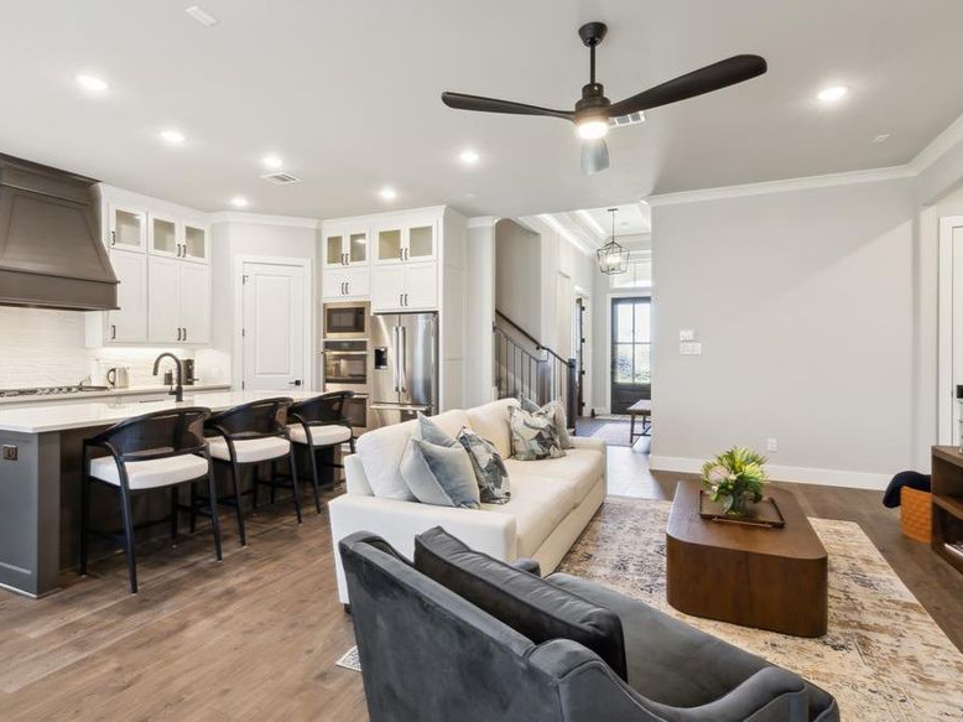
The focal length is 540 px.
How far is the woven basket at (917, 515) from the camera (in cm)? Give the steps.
Edge pixels: (916, 489), (916, 541)
Physical span ~ 34.1 cm
Span in pixels = 541 - 489 = 52 px
Depth = focal length * physical span / span in pixels = 540 * 34.1 / 52 = 354.1 cm
